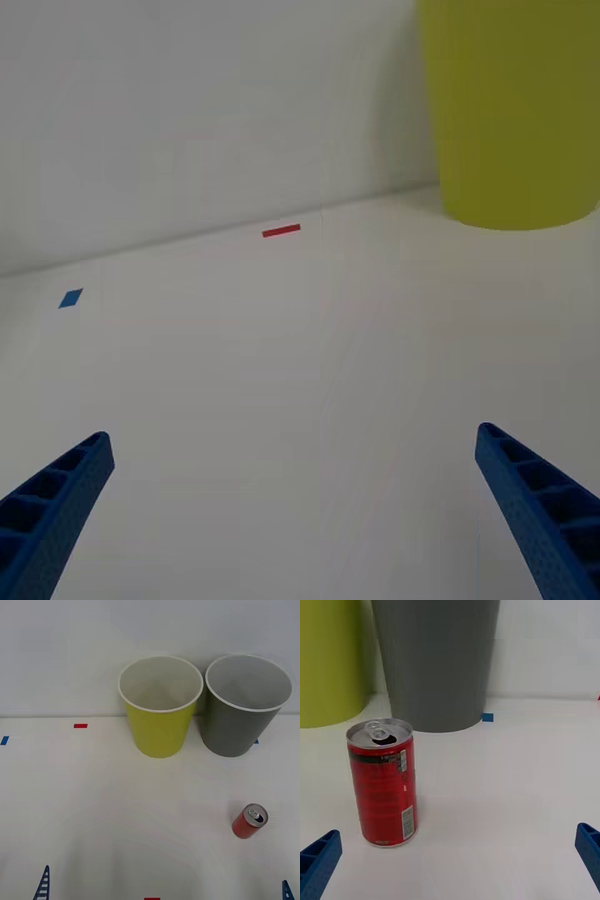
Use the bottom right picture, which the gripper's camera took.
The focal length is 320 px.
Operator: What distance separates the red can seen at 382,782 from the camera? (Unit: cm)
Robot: 24.7 cm
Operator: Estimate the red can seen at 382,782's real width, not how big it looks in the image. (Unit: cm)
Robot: 5.0 cm
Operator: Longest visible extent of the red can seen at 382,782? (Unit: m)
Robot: 0.110 m
